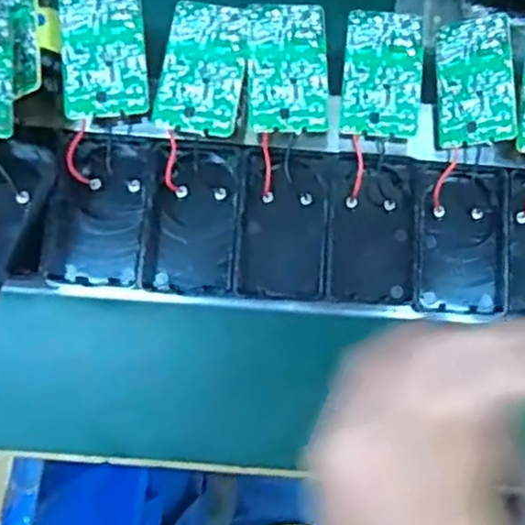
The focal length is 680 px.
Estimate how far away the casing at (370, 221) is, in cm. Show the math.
Opposite edges: (374, 156), (370, 305)
Physical size ≈ 7.4 cm
Size in the image = sqrt((374 - 370)^2 + (305 - 156)^2) = 149 px
Depth = focal length * physical size / size in the image = 680 * 7.4 / 149 = 33.8 cm
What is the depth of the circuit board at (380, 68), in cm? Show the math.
Opposite edges: (388, 11), (376, 139)
Physical size ≈ 6.1 cm
Size in the image = sqrt((388 - 376)^2 + (139 - 11)^2) = 129 px
Depth = focal length * physical size / size in the image = 680 * 6.1 / 129 = 32.2 cm
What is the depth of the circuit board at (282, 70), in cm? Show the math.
Opposite edges: (286, 5), (287, 134)
Physical size ≈ 6.1 cm
Size in the image = sqrt((287 - 286)^2 + (134 - 5)^2) = 129 px
Depth = focal length * physical size / size in the image = 680 * 6.1 / 129 = 32.2 cm
